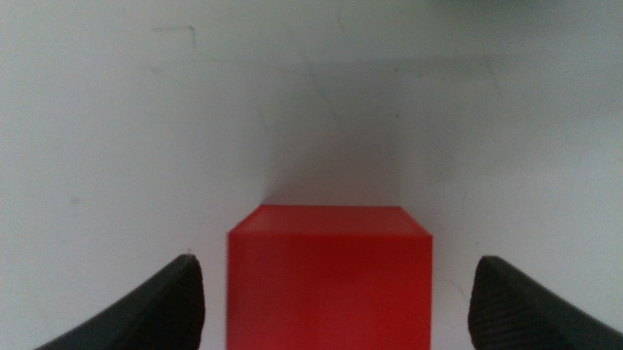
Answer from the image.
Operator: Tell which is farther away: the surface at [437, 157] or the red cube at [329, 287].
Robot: surface at [437, 157]
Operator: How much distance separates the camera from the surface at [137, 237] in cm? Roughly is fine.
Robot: 16
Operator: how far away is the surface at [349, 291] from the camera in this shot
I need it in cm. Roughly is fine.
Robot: 11
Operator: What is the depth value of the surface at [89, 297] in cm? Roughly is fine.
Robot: 16
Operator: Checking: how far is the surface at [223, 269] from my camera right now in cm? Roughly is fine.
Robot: 15
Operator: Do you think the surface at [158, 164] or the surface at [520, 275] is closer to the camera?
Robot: surface at [520, 275]
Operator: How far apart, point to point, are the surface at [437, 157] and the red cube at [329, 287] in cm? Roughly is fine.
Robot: 7
